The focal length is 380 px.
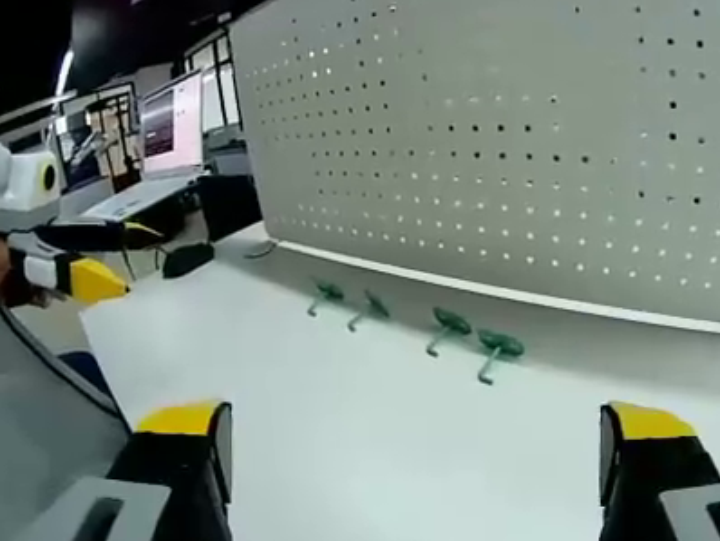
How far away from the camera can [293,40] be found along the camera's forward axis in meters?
0.422

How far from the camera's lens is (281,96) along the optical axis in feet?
1.579

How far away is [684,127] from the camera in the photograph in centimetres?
20.0

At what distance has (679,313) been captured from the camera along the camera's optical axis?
0.866 feet

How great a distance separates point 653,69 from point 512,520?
331mm

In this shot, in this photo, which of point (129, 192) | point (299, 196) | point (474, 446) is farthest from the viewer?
point (129, 192)

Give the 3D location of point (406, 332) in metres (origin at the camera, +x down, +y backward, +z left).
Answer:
(0.061, -0.372, -0.045)

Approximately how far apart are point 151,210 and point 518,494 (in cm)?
75.2

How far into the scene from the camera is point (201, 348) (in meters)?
0.400

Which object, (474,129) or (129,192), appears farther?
(129,192)

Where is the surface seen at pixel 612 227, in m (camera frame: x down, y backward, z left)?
(-0.034, -0.280, -0.219)

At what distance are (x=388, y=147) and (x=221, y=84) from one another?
539.8 cm

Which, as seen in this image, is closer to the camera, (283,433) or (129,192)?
(283,433)

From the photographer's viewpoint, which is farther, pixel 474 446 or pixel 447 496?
pixel 474 446

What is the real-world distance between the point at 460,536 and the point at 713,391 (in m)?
0.223

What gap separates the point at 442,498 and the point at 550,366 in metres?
0.148

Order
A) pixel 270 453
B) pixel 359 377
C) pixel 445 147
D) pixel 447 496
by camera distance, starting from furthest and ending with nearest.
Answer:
1. pixel 445 147
2. pixel 359 377
3. pixel 270 453
4. pixel 447 496

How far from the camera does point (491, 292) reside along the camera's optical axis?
399mm

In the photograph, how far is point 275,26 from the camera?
1.413ft

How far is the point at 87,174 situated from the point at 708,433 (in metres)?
5.271

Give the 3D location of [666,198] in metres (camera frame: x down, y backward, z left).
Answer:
(-0.054, -0.236, -0.250)

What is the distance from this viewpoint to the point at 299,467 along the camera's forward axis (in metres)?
0.246

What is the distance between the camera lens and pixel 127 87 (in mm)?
3607
